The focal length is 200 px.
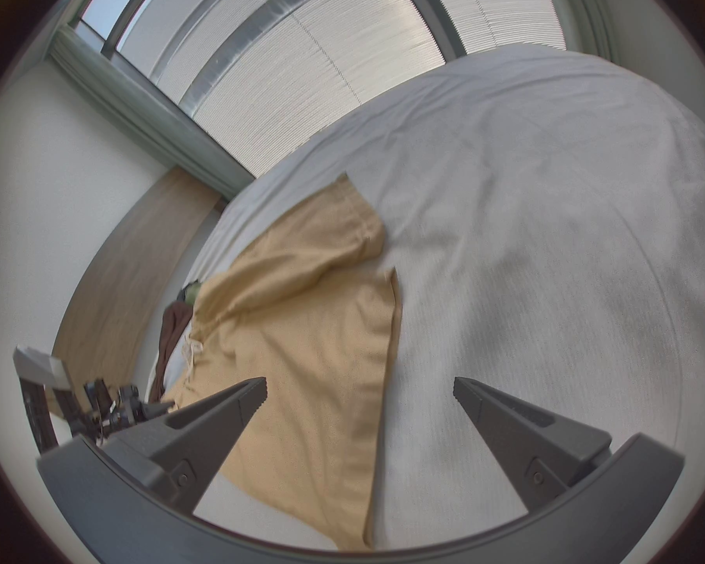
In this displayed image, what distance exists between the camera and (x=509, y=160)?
0.522ft

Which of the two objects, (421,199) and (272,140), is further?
(272,140)

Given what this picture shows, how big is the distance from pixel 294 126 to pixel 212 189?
0.688 meters

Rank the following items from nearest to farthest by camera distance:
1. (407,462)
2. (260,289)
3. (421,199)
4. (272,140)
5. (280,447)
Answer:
(407,462)
(280,447)
(421,199)
(260,289)
(272,140)

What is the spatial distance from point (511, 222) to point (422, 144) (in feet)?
0.699

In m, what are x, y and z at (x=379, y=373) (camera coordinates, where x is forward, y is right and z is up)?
(0.139, 0.019, -0.066)

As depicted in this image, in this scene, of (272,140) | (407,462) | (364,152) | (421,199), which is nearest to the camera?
(407,462)

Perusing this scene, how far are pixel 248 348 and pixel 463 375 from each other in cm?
25.3

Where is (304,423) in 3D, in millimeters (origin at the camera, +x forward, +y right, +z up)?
(157, -44, -127)

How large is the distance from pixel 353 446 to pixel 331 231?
23.8cm

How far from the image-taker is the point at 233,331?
289mm

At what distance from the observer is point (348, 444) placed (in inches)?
4.95

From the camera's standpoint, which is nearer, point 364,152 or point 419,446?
point 419,446

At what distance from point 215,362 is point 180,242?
992 millimetres

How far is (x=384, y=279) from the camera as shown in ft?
0.583

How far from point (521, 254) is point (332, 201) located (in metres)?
0.281

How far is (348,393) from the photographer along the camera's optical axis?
14.3 cm

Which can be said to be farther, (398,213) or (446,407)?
(398,213)

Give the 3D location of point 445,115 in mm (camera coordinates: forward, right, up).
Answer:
(280, 167, 302)

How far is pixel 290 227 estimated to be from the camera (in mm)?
348

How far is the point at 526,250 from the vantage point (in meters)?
0.117

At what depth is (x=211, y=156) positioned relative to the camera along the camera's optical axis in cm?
93.8

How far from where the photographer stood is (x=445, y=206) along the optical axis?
0.599 feet
